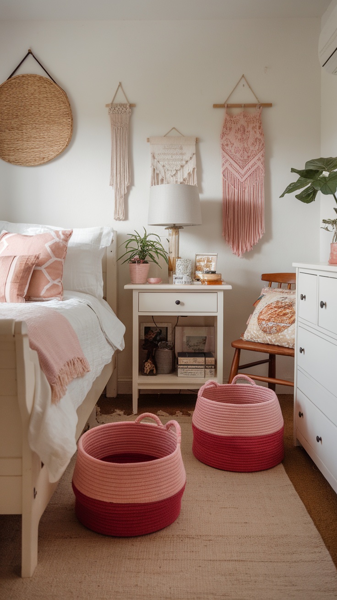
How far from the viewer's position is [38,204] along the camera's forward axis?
9.37 ft

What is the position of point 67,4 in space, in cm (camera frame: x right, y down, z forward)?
(-59, -174, 261)

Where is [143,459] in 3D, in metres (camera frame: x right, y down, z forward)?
(-0.10, 0.60, 1.67)

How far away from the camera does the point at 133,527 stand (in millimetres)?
1316

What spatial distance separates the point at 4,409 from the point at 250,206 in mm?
2123

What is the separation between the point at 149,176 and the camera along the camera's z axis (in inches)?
111

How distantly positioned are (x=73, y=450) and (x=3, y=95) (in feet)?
8.16

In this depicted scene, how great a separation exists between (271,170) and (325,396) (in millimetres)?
1706

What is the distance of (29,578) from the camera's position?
115cm

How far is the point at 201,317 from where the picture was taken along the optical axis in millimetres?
2885

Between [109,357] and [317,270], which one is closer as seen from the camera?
[317,270]

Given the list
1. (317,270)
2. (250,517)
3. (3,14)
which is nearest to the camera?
(250,517)

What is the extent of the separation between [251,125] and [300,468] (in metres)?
2.03

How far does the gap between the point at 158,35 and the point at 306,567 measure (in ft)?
9.49

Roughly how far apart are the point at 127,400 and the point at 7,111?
198 centimetres

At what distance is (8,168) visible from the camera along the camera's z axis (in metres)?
2.86

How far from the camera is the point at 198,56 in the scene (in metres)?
2.78

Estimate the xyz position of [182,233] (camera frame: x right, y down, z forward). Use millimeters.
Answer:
(87, -427, 2855)

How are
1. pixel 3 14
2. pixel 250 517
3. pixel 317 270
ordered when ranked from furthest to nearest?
pixel 3 14
pixel 317 270
pixel 250 517

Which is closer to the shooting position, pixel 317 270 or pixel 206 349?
pixel 317 270

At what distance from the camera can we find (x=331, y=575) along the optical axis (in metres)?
1.17

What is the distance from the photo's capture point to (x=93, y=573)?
3.84 ft

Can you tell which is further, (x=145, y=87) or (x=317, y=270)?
(x=145, y=87)
